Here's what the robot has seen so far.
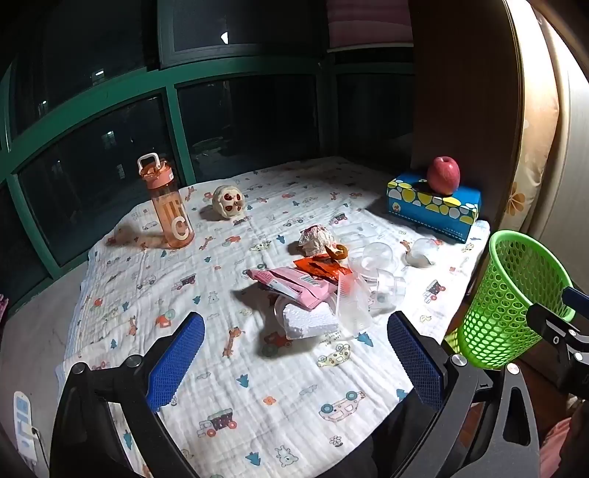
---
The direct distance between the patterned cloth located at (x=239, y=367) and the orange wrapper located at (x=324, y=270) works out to 0.196 m.
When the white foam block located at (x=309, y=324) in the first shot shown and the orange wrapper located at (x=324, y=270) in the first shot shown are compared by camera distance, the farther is the orange wrapper.
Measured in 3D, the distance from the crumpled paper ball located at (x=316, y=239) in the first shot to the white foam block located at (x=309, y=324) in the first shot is 0.195 m.
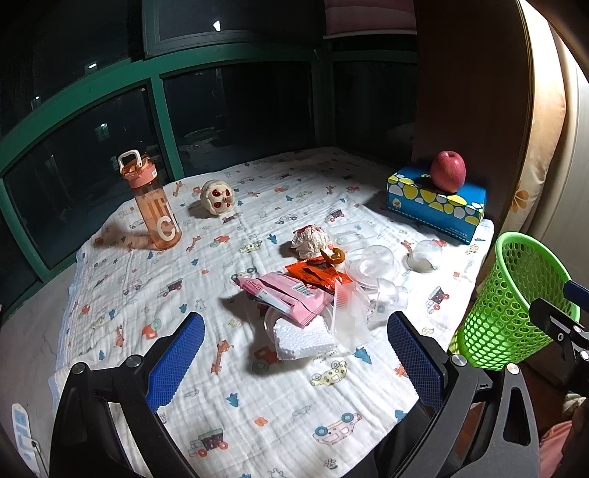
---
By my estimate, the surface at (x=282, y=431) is 0.189 m from the camera.
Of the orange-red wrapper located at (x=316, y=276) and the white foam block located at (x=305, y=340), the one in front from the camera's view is the white foam block.
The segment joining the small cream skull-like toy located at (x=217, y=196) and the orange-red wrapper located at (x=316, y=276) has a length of 0.317 m.
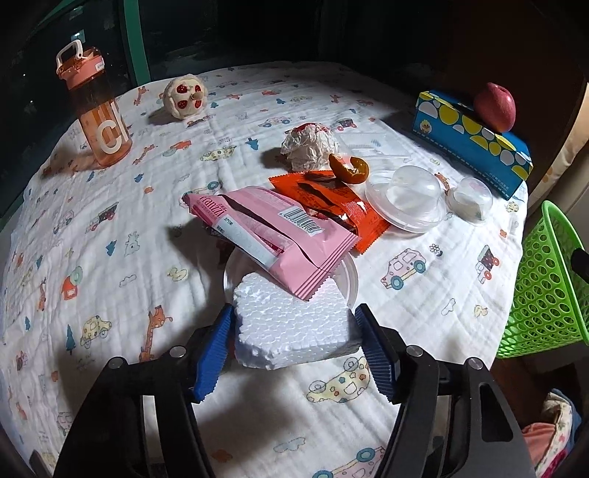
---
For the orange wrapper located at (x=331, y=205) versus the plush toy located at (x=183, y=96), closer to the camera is the orange wrapper.
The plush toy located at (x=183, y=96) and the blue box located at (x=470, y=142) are 0.472 m apart.
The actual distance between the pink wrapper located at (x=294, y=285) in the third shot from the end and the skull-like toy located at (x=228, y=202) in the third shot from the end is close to 0.328 m.
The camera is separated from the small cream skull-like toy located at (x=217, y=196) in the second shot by 0.501 m.
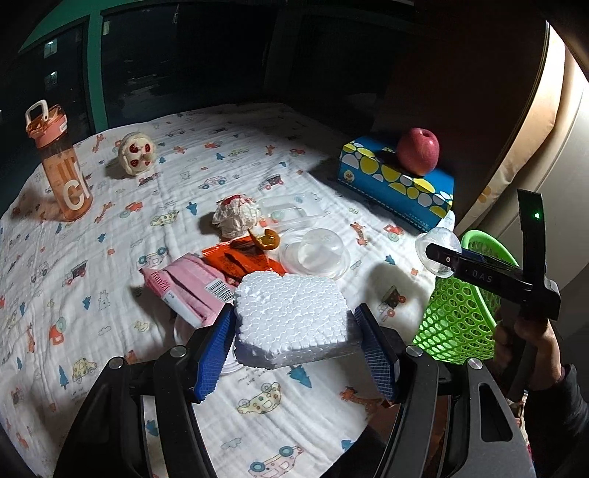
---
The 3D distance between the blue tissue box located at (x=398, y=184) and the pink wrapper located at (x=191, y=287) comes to 0.346 m.
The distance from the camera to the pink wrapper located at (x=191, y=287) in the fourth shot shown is 0.206 m.
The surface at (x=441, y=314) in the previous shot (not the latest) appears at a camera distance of 0.154 m.
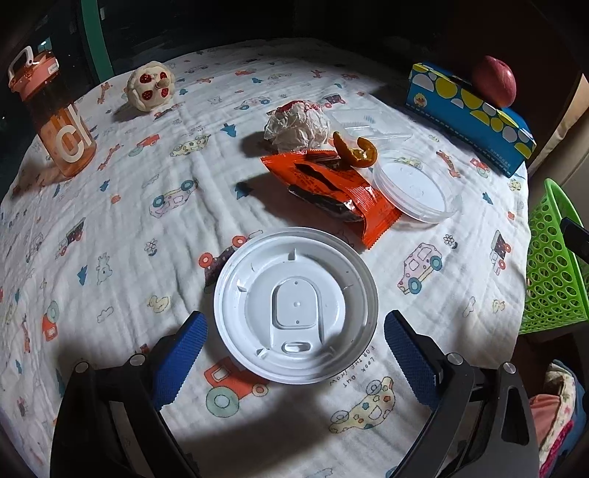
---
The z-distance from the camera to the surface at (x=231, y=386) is 0.114 m.
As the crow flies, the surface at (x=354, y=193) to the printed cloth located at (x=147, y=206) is 0.175 m.
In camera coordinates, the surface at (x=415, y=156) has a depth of 0.218 m.
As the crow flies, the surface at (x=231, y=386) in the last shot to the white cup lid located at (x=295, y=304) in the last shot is 0.066 m.
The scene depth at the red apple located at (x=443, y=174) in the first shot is 0.377 m.
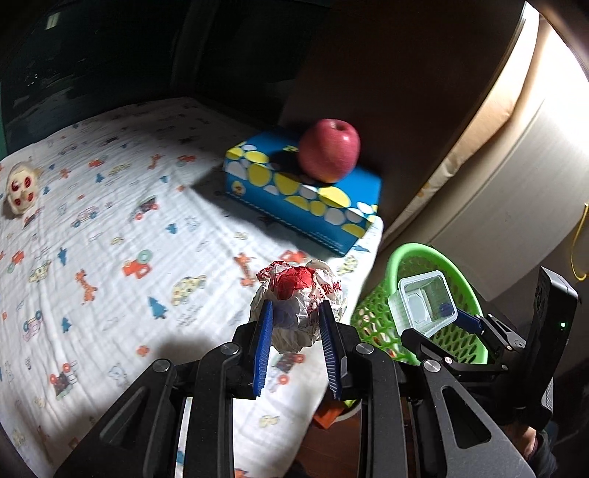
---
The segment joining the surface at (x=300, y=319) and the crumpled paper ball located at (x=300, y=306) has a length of 0.008 m.
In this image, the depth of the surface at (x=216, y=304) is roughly 0.237 m.
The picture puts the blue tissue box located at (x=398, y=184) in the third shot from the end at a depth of 0.347 m.
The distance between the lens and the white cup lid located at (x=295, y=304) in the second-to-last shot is 0.140 m.
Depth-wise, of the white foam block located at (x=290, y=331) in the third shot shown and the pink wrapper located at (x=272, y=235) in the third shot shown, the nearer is the white foam block.
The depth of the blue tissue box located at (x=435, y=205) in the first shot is 0.412 m.
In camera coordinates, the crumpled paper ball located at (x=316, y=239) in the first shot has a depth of 0.414 m.
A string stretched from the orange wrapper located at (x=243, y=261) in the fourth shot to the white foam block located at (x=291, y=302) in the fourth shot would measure 0.149 m.
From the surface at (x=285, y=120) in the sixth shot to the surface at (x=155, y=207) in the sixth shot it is 0.289 m.
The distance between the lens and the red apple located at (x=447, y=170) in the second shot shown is 0.343 m.
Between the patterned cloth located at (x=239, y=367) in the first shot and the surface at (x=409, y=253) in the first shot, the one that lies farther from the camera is the surface at (x=409, y=253) in the first shot.
